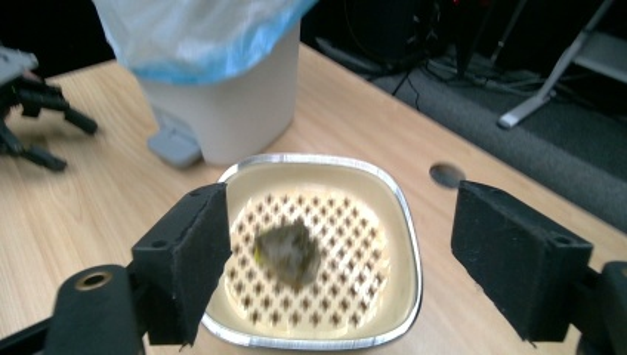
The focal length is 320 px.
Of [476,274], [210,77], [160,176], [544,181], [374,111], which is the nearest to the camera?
[476,274]

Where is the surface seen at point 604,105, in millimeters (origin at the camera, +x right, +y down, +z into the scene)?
(1529, -381, 1669)

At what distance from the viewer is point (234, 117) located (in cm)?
36.2

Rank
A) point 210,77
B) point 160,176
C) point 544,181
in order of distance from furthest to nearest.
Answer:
point 544,181
point 160,176
point 210,77

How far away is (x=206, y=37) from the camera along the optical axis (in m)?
0.268

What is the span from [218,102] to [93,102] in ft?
0.916

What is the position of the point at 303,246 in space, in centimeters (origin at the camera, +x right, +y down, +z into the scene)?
(-0.5, 4.5, 21.5)

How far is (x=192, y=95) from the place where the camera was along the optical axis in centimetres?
33.0

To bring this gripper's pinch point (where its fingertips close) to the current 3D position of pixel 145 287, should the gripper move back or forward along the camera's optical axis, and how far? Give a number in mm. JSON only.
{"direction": "back", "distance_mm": 52}

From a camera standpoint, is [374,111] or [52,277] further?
[374,111]

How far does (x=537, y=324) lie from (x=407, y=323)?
0.118 m

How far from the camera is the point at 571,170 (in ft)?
4.572

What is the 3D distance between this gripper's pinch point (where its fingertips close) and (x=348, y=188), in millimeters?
148

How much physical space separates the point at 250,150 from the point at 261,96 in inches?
2.92

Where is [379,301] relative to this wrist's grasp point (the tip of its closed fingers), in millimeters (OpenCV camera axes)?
(34, 70, 91)

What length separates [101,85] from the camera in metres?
0.516

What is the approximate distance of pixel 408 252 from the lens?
0.213 m

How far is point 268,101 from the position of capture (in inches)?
15.48

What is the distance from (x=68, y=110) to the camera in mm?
415

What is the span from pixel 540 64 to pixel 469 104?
537 mm

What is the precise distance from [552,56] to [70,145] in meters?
2.190

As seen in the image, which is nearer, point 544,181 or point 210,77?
point 210,77

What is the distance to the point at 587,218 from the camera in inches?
15.63

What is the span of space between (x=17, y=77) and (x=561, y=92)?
2.192 metres

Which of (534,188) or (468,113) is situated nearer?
(534,188)

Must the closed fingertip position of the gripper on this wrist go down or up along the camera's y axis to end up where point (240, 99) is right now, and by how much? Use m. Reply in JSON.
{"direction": "up", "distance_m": 0.095}

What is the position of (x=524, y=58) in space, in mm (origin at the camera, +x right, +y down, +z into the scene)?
(1217, -689, 1825)
